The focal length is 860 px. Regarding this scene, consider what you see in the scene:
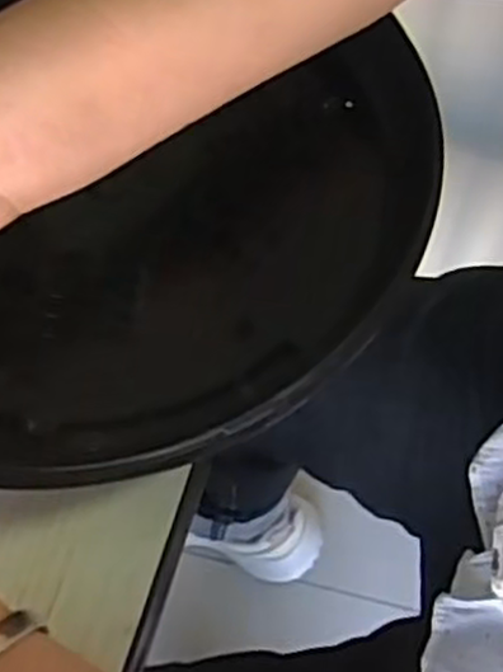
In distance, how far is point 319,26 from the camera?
0.950 ft

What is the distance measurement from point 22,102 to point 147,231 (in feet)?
0.34

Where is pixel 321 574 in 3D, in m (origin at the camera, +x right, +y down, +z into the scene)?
(0.083, 0.253, 1.027)

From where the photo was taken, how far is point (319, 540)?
3.356ft

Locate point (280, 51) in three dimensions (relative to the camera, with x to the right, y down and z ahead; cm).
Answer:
(0.9, -9.9, 28.9)

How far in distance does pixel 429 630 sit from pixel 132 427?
0.865ft

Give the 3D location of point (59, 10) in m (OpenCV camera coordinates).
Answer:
(-0.058, -0.097, 0.251)

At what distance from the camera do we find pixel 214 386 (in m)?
0.32

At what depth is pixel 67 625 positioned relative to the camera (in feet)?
1.00

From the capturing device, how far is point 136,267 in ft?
1.11

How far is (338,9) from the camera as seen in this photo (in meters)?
0.29

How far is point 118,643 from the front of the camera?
0.30 metres

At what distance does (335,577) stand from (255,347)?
0.75m

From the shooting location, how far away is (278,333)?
1.072ft

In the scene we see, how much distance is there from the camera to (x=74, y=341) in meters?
0.33
